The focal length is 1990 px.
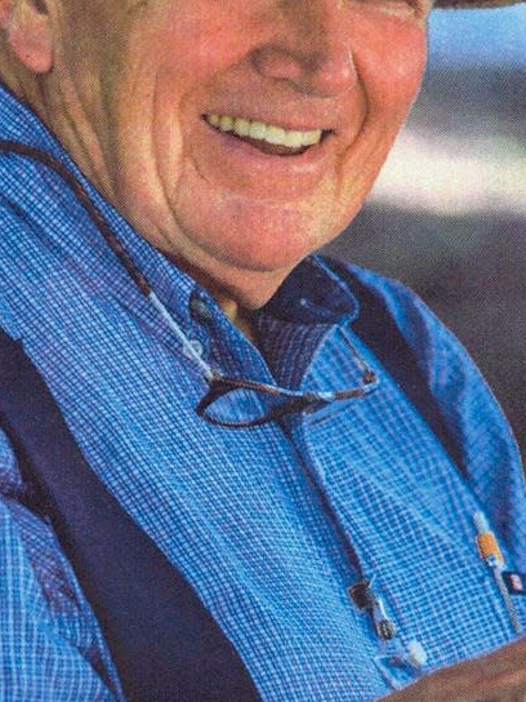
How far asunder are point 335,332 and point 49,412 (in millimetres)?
542

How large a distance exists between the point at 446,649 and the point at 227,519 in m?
0.28

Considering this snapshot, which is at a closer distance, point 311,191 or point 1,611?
point 1,611

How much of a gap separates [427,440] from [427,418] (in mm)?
39

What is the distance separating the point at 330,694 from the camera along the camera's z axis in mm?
1556

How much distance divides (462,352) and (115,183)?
1.75ft

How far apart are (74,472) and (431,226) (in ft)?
7.51

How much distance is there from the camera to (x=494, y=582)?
187 cm

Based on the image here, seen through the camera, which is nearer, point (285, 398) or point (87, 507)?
point (87, 507)

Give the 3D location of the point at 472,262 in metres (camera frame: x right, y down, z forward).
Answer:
(0.39, -0.16, 3.70)

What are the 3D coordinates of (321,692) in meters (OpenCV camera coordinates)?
(0.05, 0.27, 1.55)

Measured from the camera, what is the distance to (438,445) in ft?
6.59

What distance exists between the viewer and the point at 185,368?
1706 millimetres

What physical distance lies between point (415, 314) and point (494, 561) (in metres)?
0.38

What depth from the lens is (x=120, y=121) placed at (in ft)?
5.82

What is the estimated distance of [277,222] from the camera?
1833 millimetres

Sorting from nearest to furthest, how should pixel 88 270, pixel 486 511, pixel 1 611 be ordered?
pixel 1 611
pixel 88 270
pixel 486 511

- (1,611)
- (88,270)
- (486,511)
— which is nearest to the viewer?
(1,611)

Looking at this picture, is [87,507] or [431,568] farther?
[431,568]

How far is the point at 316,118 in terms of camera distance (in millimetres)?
1814

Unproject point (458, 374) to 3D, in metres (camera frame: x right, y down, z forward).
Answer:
(0.21, 0.03, 2.13)

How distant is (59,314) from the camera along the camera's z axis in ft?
5.38

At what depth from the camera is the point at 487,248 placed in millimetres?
3709
